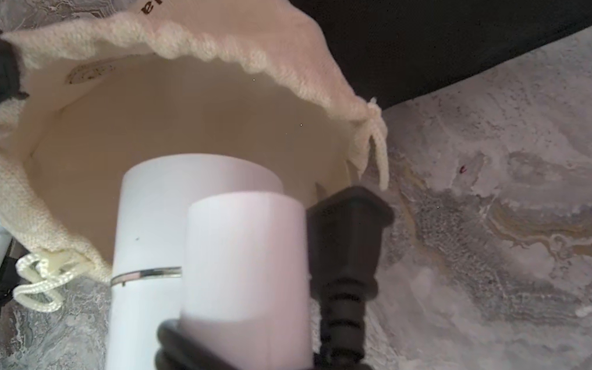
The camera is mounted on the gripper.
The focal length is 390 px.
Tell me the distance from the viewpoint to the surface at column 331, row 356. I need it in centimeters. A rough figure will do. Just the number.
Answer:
9
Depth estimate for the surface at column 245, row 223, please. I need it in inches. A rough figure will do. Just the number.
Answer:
3
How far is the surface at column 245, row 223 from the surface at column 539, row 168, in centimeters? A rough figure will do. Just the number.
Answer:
19
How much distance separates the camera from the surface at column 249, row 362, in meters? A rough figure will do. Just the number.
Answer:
0.08
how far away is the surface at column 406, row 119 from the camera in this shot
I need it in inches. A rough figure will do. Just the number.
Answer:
9
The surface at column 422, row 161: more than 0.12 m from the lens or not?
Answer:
yes
